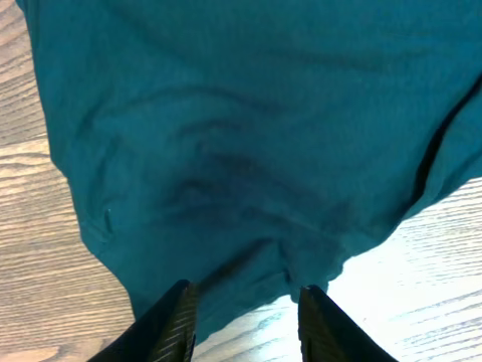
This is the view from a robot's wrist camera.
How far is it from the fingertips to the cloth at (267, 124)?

Around 13.6 cm

